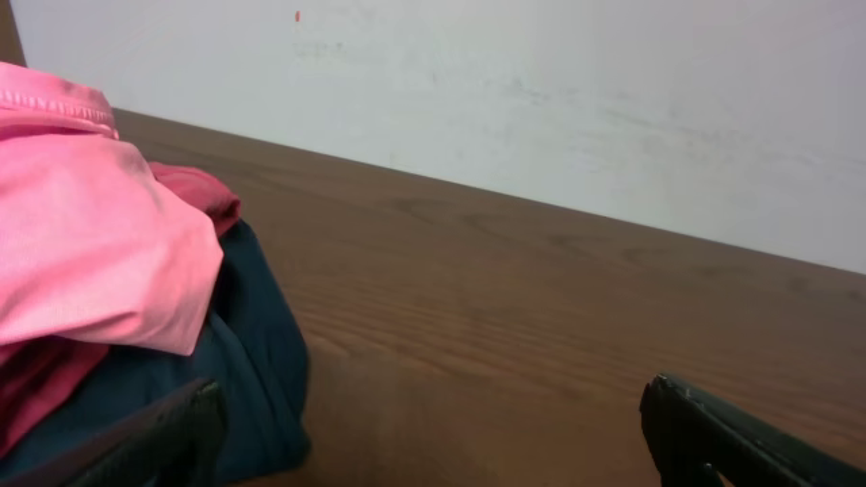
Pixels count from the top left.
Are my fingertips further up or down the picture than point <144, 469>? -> The fingertips are further up in the picture.
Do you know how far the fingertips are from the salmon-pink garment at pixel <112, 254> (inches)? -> It measures 6.7 inches.
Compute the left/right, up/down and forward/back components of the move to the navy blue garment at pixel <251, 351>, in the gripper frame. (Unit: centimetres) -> Go 10.6 centimetres left, 9.4 centimetres down and 12.9 centimetres forward.
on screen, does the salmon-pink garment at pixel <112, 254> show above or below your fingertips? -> The salmon-pink garment at pixel <112, 254> appears above the fingertips in the photo.
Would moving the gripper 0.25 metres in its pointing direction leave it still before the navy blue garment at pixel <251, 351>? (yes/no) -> no
